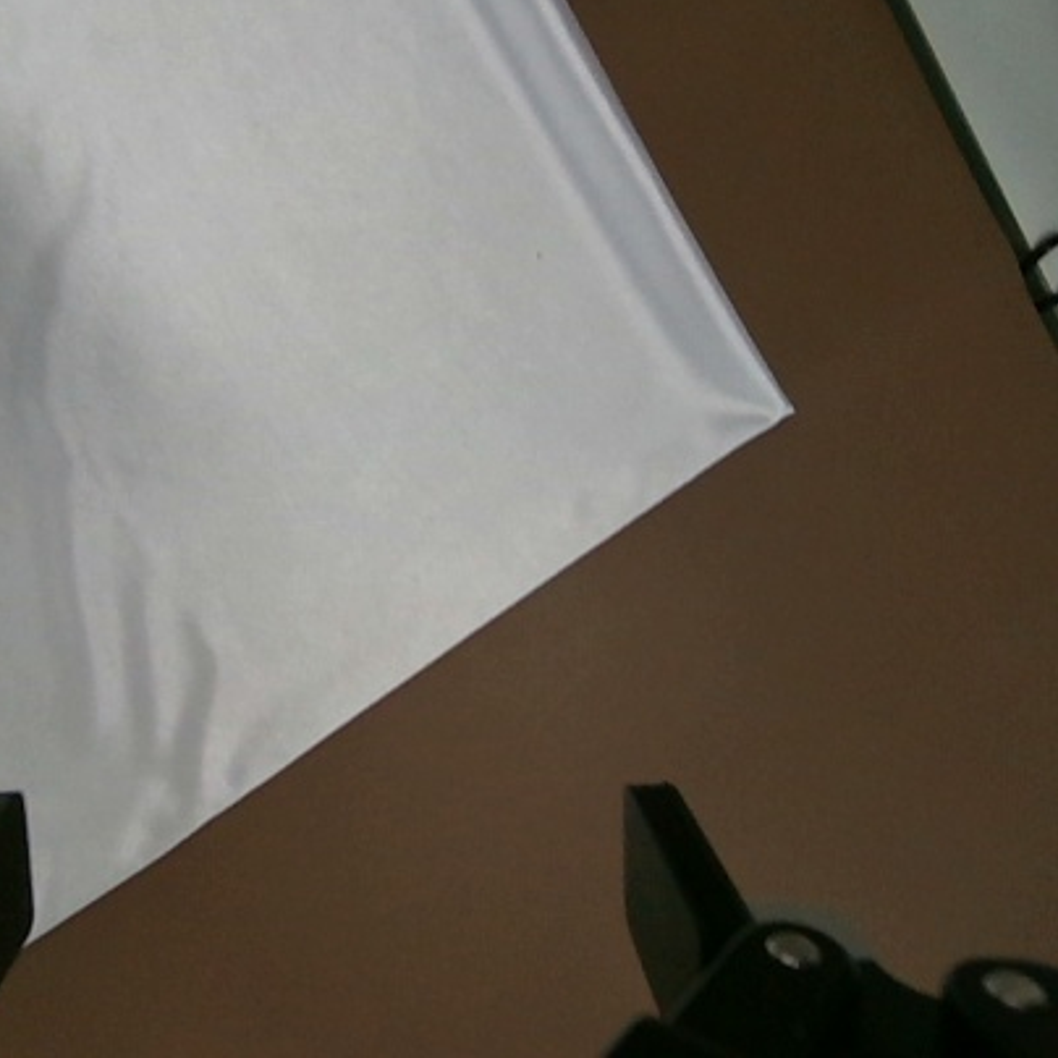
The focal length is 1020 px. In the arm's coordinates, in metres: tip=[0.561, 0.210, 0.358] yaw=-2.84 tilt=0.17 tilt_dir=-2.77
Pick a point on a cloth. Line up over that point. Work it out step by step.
Cloth: at (265, 310)
Going straight down, the gripper lands at: (246, 480)
Error right in the image: about 0.011 m
Error up in the image: about 0.087 m
Image right, in the arm's axes = (cos(yaw), sin(yaw)) = (cos(-2.84), sin(-2.84)) = (-0.955, -0.297)
Image up, in the arm's axes = (-sin(yaw), cos(yaw)) = (0.297, -0.955)
Move = error right * image right + error up * image up = 0.011 * (-0.955, -0.297) + 0.087 * (0.297, -0.955) = (0.015, -0.086) m
Goal = tip + move = (0.561, 0.210) + (0.015, -0.086) = (0.576, 0.124) m
Length of the move = sqrt(0.015^2 + (-0.086)^2) = 0.087 m
Lined up to begin with (within 0.02 m)? 0.087 >= 0.02, so no
